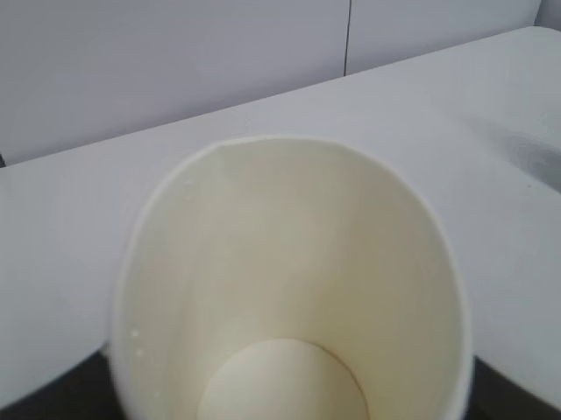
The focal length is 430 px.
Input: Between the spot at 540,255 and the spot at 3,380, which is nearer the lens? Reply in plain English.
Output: the spot at 3,380
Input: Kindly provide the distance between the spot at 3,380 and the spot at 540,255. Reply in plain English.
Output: About 0.327 m, straight-line.
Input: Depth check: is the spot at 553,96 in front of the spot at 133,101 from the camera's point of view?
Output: no
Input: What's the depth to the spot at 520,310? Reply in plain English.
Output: About 0.256 m from the camera.
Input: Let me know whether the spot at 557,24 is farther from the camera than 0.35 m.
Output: yes
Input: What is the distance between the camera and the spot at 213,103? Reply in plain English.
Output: 0.464 m or so.
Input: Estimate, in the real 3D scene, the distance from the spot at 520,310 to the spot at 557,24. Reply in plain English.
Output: Roughly 0.610 m in a straight line.
